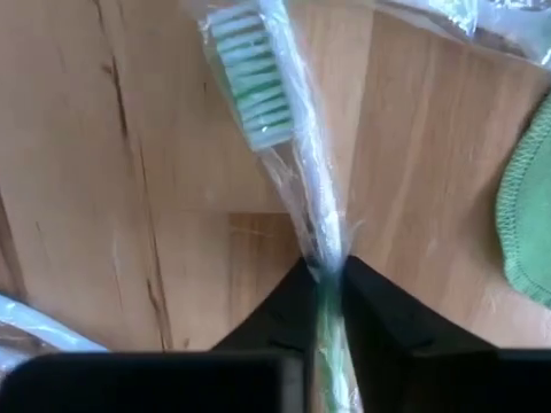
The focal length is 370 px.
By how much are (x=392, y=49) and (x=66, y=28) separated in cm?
6.2

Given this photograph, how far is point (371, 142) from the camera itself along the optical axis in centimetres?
8.2

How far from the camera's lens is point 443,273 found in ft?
0.320

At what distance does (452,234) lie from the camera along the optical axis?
9.3cm

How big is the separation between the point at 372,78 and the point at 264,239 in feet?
0.140

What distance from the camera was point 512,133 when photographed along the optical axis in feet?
0.272

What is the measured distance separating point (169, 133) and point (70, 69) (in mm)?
21

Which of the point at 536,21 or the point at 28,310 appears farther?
the point at 28,310

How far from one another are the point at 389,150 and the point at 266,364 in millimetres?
62

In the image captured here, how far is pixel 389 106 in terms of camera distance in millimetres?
78

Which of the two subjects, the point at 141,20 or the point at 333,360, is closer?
the point at 141,20

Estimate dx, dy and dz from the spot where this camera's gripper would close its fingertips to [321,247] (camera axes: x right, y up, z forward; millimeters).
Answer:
(-7, 9, -23)

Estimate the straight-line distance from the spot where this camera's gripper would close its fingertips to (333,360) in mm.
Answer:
26

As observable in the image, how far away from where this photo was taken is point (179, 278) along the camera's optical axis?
0.295 feet

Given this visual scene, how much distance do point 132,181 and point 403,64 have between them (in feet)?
0.201

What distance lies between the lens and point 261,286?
93mm

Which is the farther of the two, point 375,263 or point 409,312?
point 375,263

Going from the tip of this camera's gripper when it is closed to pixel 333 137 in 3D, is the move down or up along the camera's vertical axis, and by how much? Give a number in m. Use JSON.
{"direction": "up", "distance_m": 0.033}

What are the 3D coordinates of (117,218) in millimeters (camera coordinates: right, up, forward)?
(-34, -3, 82)

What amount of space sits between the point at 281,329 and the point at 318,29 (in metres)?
0.056

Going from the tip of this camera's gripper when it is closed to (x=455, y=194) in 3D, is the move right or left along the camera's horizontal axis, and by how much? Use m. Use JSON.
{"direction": "right", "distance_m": 0.027}

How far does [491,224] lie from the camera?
0.301 feet

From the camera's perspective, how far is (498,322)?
0.104m

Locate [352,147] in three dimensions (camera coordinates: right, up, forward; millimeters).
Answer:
(17, 13, 81)

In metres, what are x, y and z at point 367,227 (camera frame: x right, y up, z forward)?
(0.023, -0.005, 0.091)
